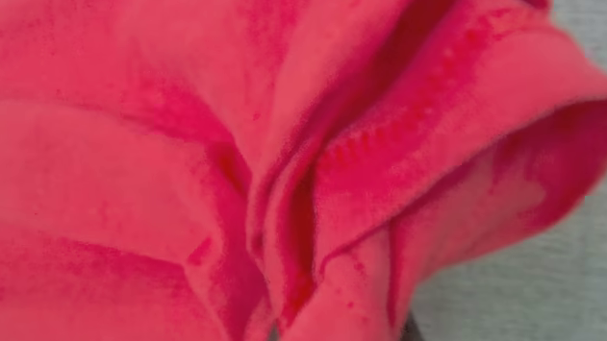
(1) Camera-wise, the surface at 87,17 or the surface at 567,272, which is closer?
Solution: surface at 567,272
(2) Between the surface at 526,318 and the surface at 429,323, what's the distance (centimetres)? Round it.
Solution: 3
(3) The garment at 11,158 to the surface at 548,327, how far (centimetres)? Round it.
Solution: 16
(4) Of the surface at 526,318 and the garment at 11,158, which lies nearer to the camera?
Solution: surface at 526,318
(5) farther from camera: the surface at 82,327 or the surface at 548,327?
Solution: surface at 82,327
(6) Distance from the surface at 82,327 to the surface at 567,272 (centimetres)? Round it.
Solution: 14
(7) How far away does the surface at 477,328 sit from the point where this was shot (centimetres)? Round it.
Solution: 13
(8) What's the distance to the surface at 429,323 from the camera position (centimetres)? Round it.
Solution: 13
